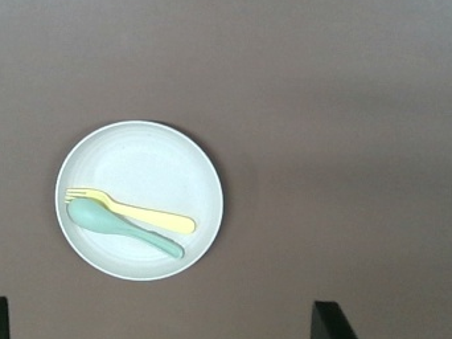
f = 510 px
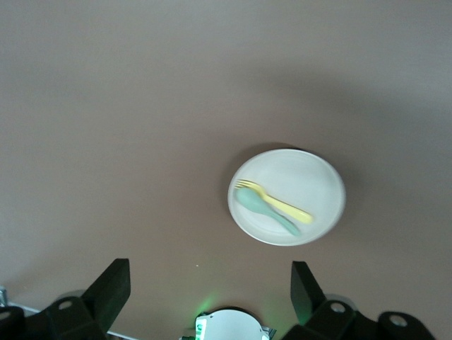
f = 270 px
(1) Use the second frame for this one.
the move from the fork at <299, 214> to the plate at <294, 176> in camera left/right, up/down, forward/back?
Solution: Left 0.016 metres, up 0.071 metres, back 0.028 metres.
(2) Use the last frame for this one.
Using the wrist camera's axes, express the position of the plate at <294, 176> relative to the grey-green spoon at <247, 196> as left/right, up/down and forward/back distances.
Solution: Right 0.083 metres, up 0.036 metres, back 0.008 metres.
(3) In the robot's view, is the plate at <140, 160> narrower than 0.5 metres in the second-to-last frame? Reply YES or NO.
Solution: YES.
